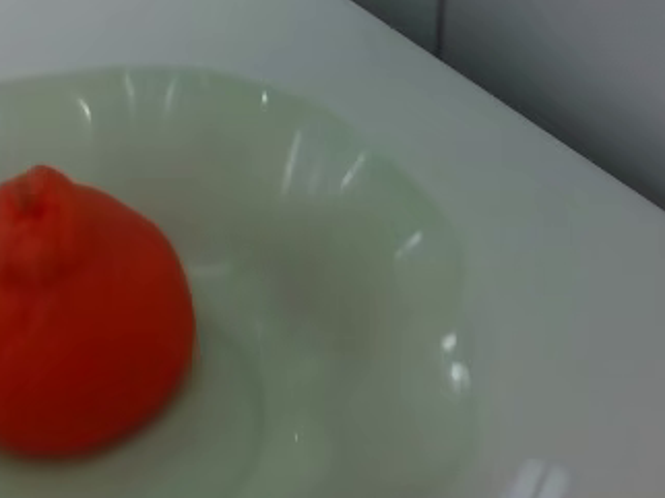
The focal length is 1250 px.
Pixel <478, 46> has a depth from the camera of 537 millimetres.
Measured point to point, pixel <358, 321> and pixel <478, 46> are 168 millimetres apart.
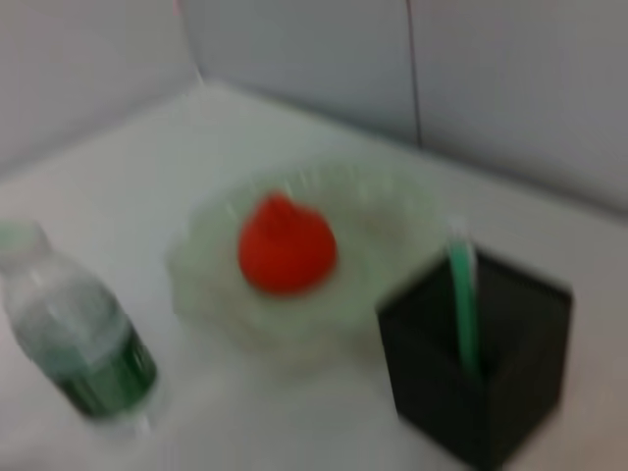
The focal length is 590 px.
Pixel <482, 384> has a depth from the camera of 286 millimetres.
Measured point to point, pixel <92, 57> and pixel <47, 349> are 571 millimetres apart.
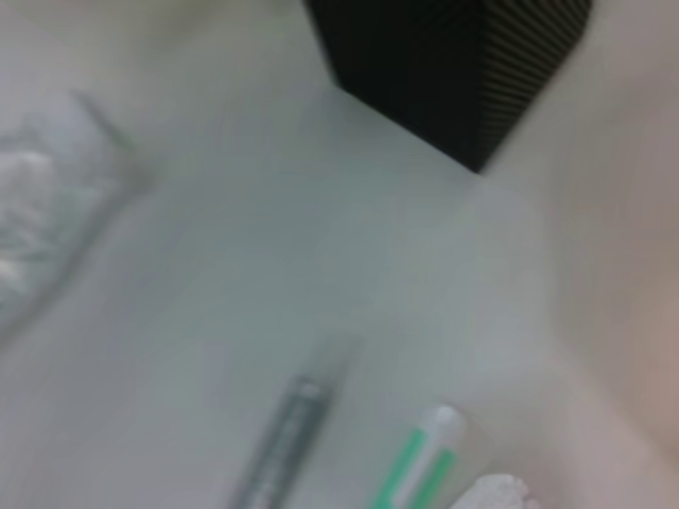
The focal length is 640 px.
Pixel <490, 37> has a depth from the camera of 168 millimetres.
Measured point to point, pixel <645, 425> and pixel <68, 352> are 212 millimetres apart.
